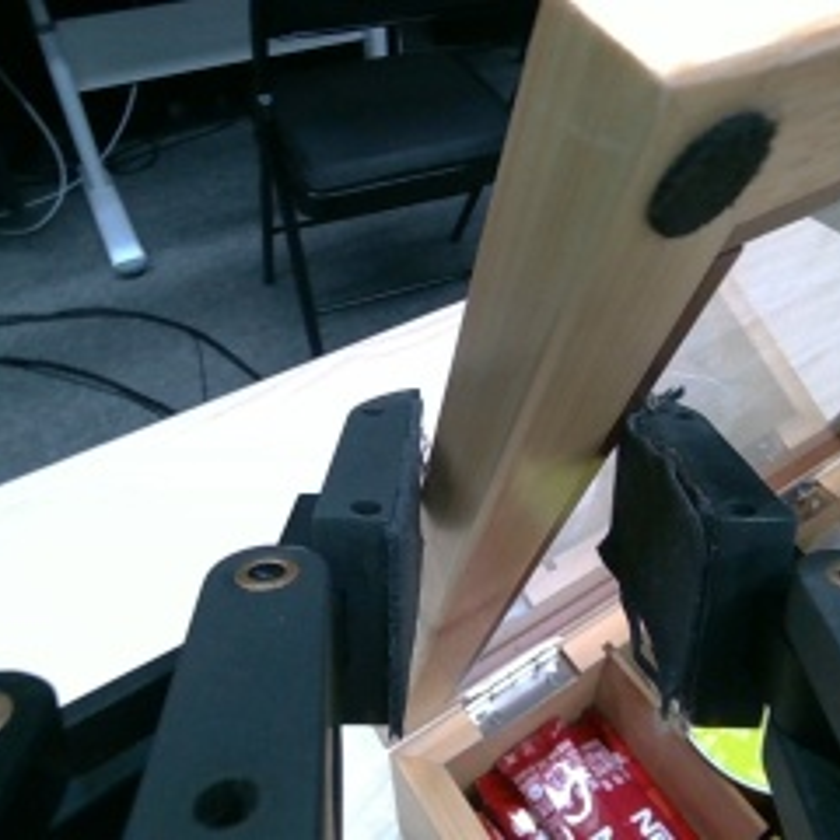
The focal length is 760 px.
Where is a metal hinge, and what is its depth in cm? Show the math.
Location: (512, 691)
Edge pixels: (471, 717), (566, 658)
Apparent size = √((566 - 471)² + (717 - 658)²) = 112 px
Real size ≈ 3.7 cm
Depth = focal length × real size / apparent size = 760 × 3.7 / 112 = 25.1 cm
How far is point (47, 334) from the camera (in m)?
1.47
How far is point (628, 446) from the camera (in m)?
0.10
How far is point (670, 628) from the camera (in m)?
0.08
